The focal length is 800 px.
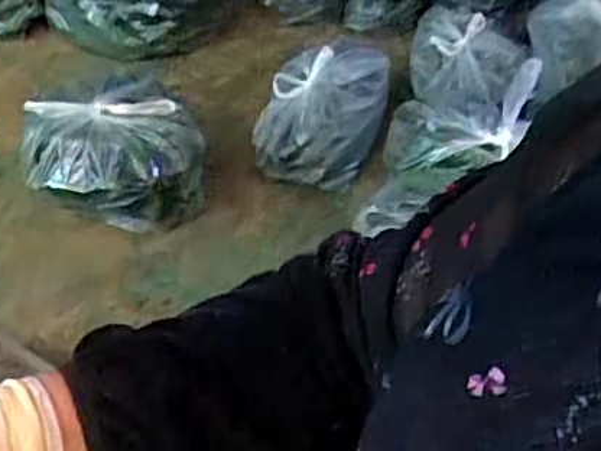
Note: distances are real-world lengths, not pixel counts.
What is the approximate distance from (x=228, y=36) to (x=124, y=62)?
235 millimetres

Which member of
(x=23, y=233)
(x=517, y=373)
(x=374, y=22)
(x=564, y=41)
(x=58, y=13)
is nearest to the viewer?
(x=517, y=373)

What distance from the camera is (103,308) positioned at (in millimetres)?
1234

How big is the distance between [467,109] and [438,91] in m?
0.199

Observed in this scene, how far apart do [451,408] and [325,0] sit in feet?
5.651

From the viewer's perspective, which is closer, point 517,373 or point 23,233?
point 517,373

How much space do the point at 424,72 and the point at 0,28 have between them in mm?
913

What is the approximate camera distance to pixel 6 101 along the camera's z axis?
4.831 ft

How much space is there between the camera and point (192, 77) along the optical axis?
166.6 cm

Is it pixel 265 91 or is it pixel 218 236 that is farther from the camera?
pixel 265 91

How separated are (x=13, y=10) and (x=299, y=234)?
0.805 metres

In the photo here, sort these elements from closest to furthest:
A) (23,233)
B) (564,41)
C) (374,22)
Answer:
1. (23,233)
2. (564,41)
3. (374,22)

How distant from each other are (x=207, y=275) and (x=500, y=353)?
1.126 m

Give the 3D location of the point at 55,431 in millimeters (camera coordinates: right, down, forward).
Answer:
(-118, 99, 384)

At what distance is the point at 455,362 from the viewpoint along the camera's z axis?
272mm

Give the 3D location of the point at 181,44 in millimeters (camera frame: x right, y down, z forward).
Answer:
(-266, -405, 1781)

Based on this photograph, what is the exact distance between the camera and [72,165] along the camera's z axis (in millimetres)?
1251

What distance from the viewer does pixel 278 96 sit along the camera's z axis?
4.526ft

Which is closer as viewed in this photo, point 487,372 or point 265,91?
point 487,372

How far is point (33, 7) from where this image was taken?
1.668 meters

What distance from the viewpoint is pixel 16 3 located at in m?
1.663

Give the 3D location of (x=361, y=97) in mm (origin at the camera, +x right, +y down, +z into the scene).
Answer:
(111, -231, 1446)

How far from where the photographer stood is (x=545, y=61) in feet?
4.371
